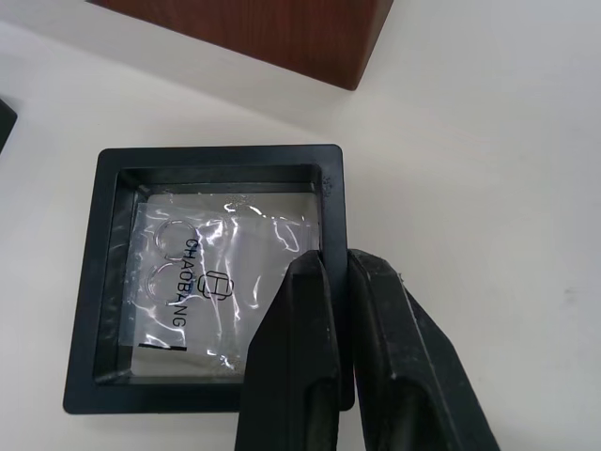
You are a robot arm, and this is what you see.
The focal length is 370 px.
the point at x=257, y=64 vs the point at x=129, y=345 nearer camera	the point at x=129, y=345
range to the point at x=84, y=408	8.3 cm
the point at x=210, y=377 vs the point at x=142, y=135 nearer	the point at x=210, y=377
